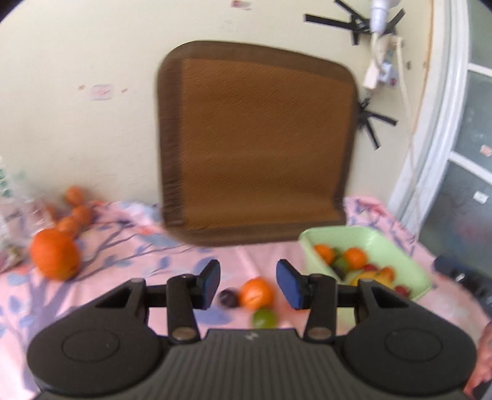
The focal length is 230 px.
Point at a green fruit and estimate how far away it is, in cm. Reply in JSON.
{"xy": [264, 318], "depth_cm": 21.2}
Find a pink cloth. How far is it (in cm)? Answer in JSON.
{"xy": [129, 243], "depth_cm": 31.0}
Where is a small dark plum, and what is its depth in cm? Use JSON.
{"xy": [228, 297], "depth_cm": 23.7}
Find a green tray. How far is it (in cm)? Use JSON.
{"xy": [412, 262], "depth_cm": 29.4}
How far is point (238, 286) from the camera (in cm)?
27.8
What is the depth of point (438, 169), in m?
0.47
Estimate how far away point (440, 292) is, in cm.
30.7
